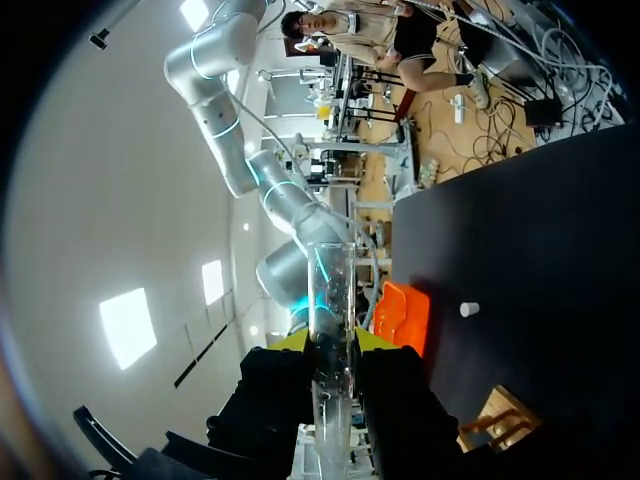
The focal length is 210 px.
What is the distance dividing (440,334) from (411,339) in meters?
0.068

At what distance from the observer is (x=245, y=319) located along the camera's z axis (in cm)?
400.9

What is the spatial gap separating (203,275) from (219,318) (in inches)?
33.90

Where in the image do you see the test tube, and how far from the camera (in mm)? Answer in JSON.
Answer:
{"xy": [330, 301], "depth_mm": 131}

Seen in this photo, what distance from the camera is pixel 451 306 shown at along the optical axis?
33.9 centimetres

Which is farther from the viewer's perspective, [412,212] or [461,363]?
[412,212]

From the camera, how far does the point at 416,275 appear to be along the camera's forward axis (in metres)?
0.497

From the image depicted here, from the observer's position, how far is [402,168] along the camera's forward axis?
202.8 cm

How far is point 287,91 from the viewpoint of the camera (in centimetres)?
448.1

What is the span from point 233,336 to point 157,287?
7.381ft

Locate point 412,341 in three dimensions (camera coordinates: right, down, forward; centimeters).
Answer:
(17.8, 19.8, 40.9)

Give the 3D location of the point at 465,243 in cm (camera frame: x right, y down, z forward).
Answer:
(22.5, -1.2, 30.5)

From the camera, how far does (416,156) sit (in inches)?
74.61

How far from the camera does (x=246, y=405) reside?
82 millimetres

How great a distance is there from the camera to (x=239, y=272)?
151.59 inches

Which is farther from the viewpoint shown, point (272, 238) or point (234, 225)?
point (272, 238)

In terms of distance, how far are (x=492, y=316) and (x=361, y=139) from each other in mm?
4829

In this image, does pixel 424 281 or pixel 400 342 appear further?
pixel 424 281
